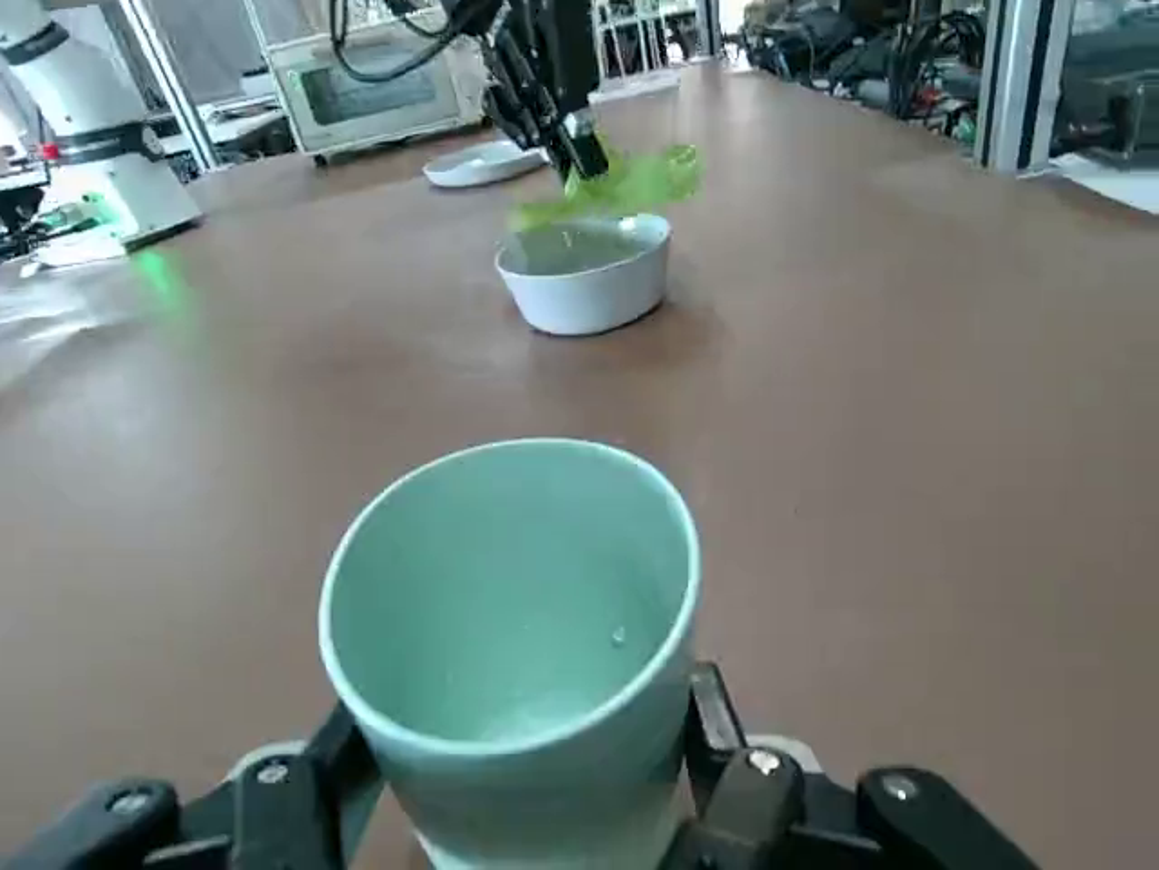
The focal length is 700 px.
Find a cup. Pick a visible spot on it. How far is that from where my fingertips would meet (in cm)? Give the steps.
Where the fingertips would meet: at (543, 683), depth ≈ 15.6 cm
Cup: at (504, 617), depth ≈ 16.1 cm
Forward = object depth − fingertip depth = 16.1 − 15.6 = 0.5 cm
Right of the fingertips ≈ -0.9 cm
Down from the fingertips ≈ -1.3 cm
Straight-line distance = √(forward² + right² + down²) = √(0.5² + (-0.9)² + (-1.3)²) = 1.7 cm
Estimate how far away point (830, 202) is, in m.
0.587
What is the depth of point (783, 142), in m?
0.793
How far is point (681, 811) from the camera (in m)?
0.173
